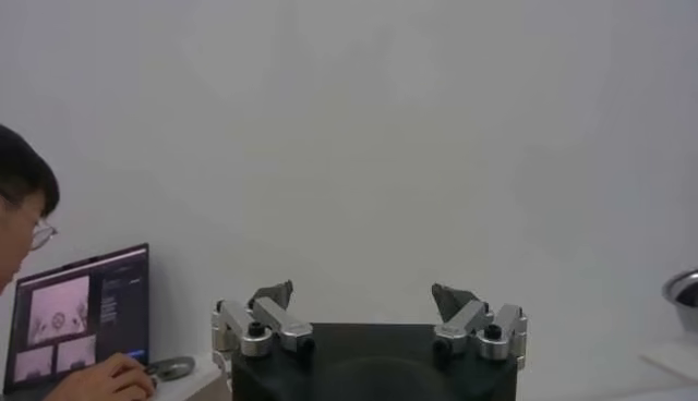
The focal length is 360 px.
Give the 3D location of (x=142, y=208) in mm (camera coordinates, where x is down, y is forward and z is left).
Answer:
(14, 770, 450)

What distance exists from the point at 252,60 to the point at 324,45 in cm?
15.5

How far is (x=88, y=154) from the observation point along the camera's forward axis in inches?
31.85

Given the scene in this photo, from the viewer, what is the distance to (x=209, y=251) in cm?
73.2

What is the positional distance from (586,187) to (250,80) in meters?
0.660

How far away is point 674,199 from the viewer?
569 millimetres

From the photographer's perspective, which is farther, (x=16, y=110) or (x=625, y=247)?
(x=16, y=110)

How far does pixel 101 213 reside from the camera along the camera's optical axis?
791 mm

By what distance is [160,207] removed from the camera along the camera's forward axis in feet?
2.497

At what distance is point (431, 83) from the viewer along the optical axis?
0.663m

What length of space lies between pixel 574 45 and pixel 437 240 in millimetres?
413

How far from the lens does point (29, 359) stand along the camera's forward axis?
74.8 cm

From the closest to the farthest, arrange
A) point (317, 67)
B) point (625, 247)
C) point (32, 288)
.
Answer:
point (625, 247) < point (317, 67) < point (32, 288)

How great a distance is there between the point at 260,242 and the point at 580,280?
578mm

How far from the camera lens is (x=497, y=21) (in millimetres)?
646

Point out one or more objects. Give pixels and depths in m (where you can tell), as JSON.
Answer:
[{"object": "laptop", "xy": [82, 317], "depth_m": 0.737}, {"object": "person", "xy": [22, 218]}]

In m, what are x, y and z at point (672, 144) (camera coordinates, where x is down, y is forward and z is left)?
(-0.093, 0.573, -0.519)

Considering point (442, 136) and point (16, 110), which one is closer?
point (442, 136)
